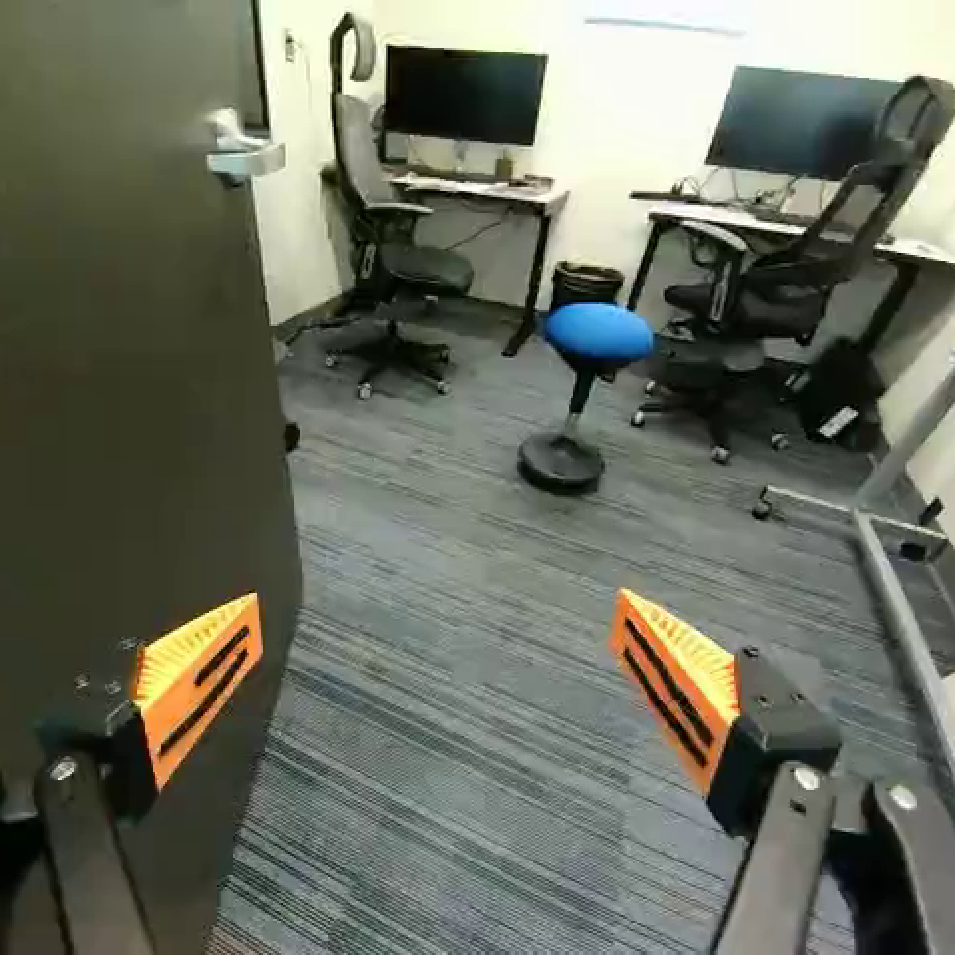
Q: If I drew a straight line from the blue stool located at (599, 337) to the monitor located at (450, 94), how long would it be? Answer in a sentence.
A: Between the blue stool located at (599, 337) and the monitor located at (450, 94), the distance is 1.84 m.
Q: How far off is the black bin located at (577, 283) from whoever took this picture? Answer in a sentence.
A: The black bin located at (577, 283) sits 2.55 m from the camera.
Q: Check the length of the monitor located at (450, 94). Answer in a sentence.
A: At full length, the monitor located at (450, 94) measures close to 0.78 m.
Q: Estimate the distance from the camera to the blue stool located at (599, 337). Answer in a sentence.
A: From the viewpoint of this photo, the blue stool located at (599, 337) is 1.36 m away.
